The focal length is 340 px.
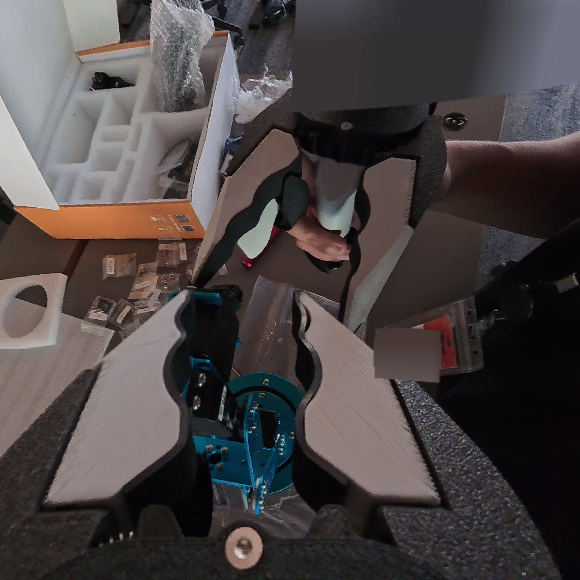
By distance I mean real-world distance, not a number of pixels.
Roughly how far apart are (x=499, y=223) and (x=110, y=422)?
373 millimetres

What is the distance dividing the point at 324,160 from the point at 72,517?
214mm

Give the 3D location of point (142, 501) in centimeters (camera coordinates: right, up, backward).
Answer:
(-2.8, -4.0, -5.7)

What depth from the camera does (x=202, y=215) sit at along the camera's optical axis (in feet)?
1.604

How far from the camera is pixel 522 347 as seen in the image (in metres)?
0.297

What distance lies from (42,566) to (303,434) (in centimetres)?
5.1

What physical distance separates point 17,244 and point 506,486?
0.729 meters

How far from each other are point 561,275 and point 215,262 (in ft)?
0.812

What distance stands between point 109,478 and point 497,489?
2.88 inches

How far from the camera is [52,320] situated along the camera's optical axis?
1.540 ft

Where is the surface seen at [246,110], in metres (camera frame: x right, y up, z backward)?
(-0.082, 0.291, -0.600)

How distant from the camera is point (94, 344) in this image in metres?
0.464

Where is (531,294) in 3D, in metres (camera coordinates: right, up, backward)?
(0.173, -0.007, -0.278)

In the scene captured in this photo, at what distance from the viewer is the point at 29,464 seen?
0.057 m

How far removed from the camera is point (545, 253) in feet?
0.924

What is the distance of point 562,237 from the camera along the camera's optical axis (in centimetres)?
27.2

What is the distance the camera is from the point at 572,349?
257 mm

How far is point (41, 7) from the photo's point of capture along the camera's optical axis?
489 millimetres
